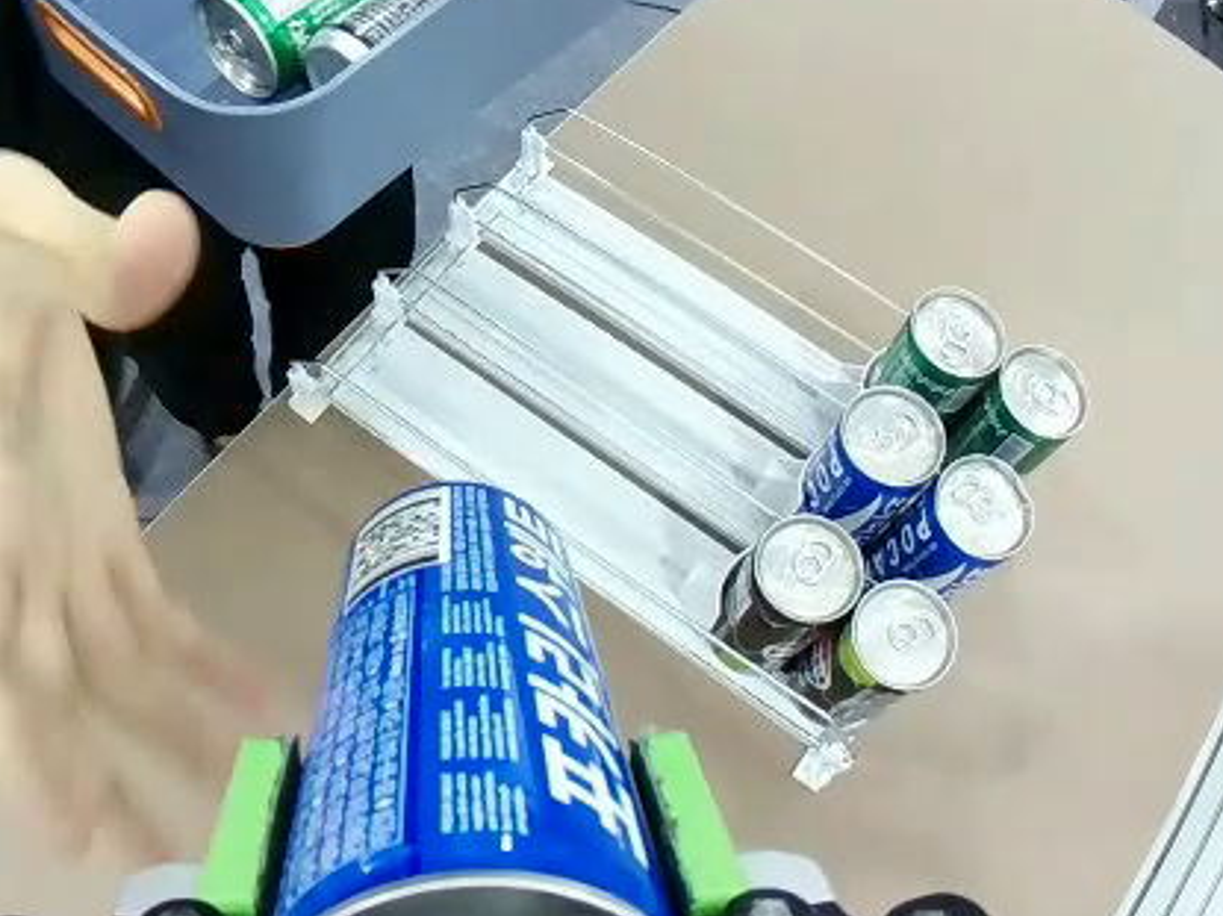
<question>Does the dark can near (800,581) surpass 0.02m in width?</question>
<answer>Yes</answer>
<question>ok so the dark can near (800,581) and the green can near (263,10), which one is further away from the camera in this shot</question>
<answer>The dark can</answer>
